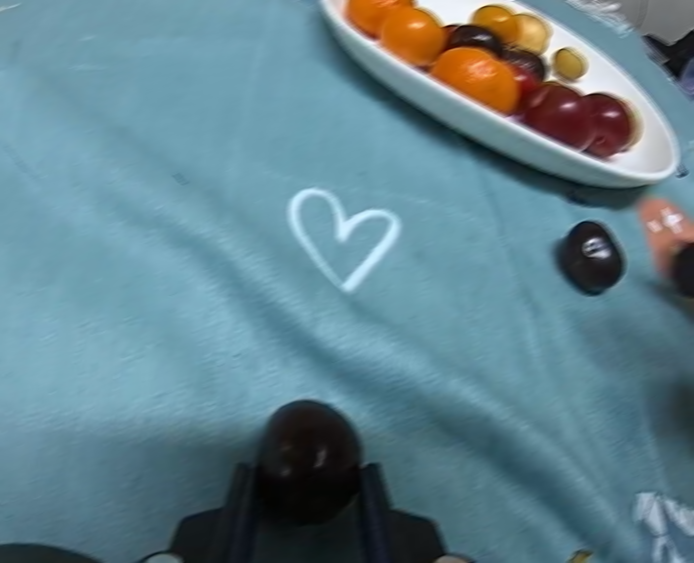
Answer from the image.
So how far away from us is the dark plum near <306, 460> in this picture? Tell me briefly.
Estimated at 106 millimetres.
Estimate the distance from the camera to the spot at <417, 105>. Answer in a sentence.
It's about 223 millimetres away.
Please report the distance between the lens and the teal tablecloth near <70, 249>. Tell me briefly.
145 millimetres, roughly.
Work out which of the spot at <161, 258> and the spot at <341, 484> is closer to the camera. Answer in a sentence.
The spot at <341, 484> is closest.
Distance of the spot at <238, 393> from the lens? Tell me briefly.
Looks like 131 millimetres.
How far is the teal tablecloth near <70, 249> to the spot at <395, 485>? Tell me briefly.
130 millimetres
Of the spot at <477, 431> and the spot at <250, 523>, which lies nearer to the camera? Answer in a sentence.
The spot at <250, 523> is nearer.
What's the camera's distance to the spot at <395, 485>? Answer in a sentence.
I'd estimate 126 millimetres.
